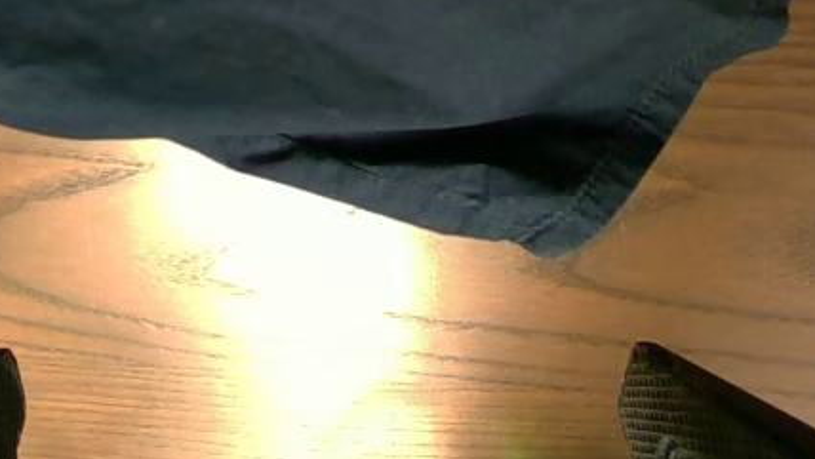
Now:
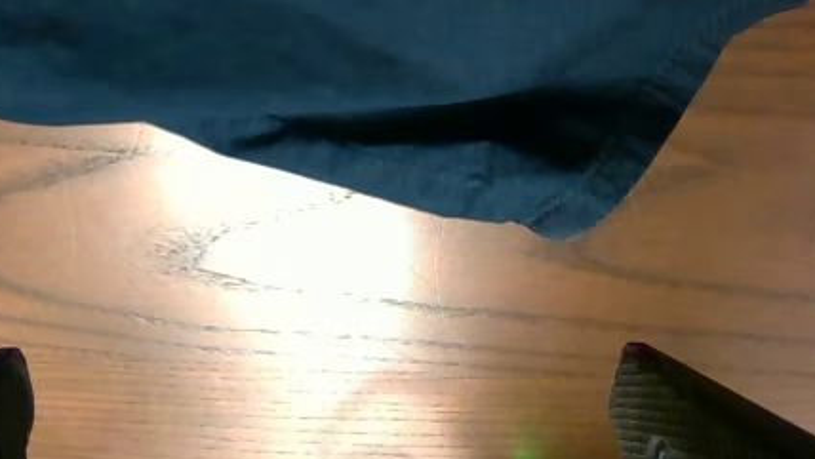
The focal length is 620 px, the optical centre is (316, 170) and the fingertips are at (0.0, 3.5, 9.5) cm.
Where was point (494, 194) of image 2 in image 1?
[490, 213]
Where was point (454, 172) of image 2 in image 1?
[452, 191]
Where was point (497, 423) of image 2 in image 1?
[491, 435]
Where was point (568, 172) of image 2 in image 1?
[559, 193]
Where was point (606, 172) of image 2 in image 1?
[594, 194]
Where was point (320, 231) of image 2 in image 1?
[325, 244]
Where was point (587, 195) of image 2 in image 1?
[576, 215]
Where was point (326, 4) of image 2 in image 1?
[336, 32]
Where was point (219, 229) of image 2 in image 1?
[229, 240]
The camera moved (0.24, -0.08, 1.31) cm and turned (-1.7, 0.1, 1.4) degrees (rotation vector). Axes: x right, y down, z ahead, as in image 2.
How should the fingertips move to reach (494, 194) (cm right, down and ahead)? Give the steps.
Match in image 1: (490, 213)
Lens distortion: small
Corrected for the turn = (490, 213) rotated by (1.7, -0.1, -1.4) degrees = (489, 190)
Shift in x = 489 - 494 = -5 px, too small to triangulate
Depth by eye ≈ 20.4 cm
Right of the camera = (x - centre x) * depth / focal length = (494 - 316) * 20.4 / 620 = 5.9 cm
Down from the camera = (y - centre y) * depth / focal length = (194 - 170) * 20.4 / 620 = 0.8 cm
Offset = (right, down, depth) - fingertips = (5.9, 0.8, 20.4) - (0.0, 3.5, 9.5) = (5.9, -2.7, 10.9) cm
Between the fingers? no
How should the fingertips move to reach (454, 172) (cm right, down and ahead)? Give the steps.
Match in image 1: (452, 191)
Lens distortion: small
Corrected for the turn = (452, 191) rotated by (1.7, -0.1, -1.4) degrees = (451, 169)
Shift in x = 451 - 454 = -3 px, too small to triangulate
Depth by eye ≈ 20.2 cm
Right of the camera = (x - centre x) * depth / focal length = (454 - 316) * 20.2 / 620 = 4.5 cm
Down from the camera = (y - centre y) * depth / focal length = (172 - 170) * 20.2 / 620 = 0.1 cm
Offset = (right, down, depth) - fingertips = (4.5, 0.1, 20.2) - (0.0, 3.5, 9.5) = (4.5, -3.4, 10.7) cm
Between the fingers? no
